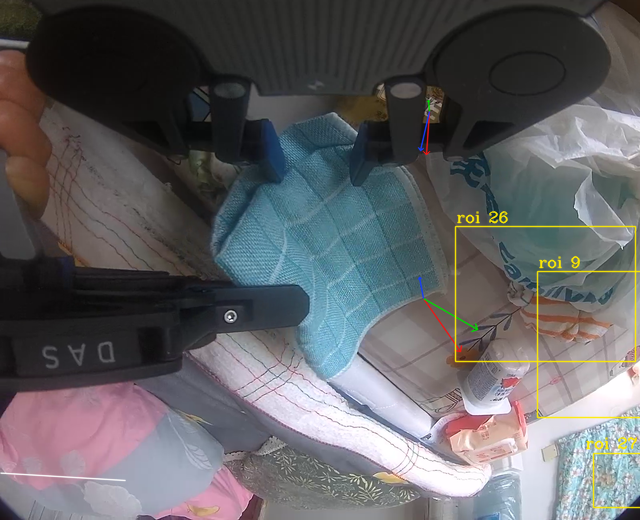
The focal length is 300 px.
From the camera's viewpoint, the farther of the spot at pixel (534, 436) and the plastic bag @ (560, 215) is the spot at pixel (534, 436).
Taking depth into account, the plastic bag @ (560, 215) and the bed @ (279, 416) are 11.3 inches apart.
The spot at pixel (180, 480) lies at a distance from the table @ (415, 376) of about 15.7 inches.
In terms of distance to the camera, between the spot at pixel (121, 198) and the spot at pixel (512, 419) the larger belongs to the spot at pixel (512, 419).
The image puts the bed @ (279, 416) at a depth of 10.4 inches.
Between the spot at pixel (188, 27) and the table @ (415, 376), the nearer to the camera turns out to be the spot at pixel (188, 27).
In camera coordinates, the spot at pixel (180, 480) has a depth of 12.9 inches.
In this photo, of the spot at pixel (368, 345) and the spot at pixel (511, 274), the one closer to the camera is the spot at pixel (511, 274).
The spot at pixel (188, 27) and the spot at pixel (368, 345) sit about 11.2 inches from each other.
